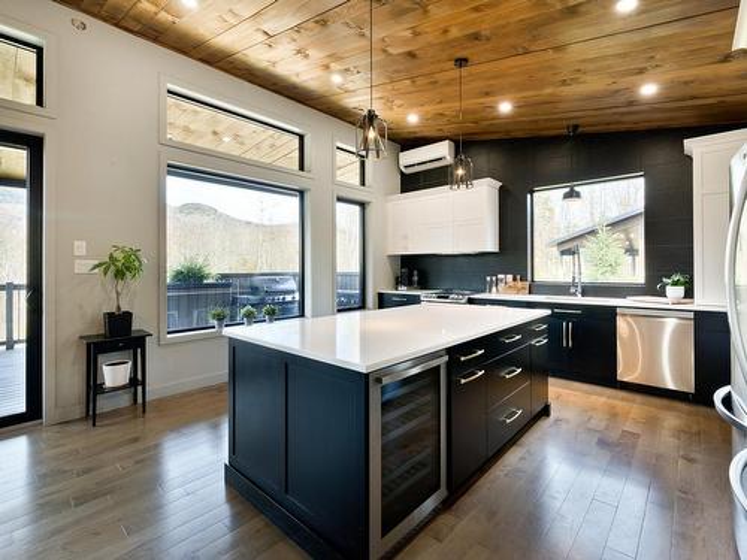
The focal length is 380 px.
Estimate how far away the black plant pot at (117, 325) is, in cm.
311.0
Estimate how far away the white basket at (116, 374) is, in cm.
309.9
